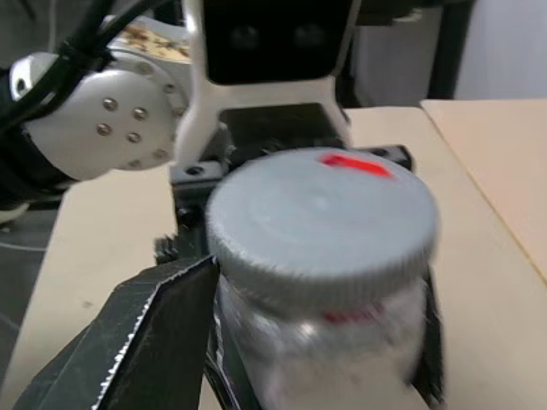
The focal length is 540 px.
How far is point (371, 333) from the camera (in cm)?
10.1
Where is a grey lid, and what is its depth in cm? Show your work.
Pixel: (316, 228)
Opposite edges: (208, 229), (436, 229)
Size in pixels = 436 - 208 = 228 px
Physical size ≈ 4.3 cm
Distance = focal length * physical size / size in pixels = 540 * 4.3 / 228 = 10.2 cm
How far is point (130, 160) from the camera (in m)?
0.234
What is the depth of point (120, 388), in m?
0.060
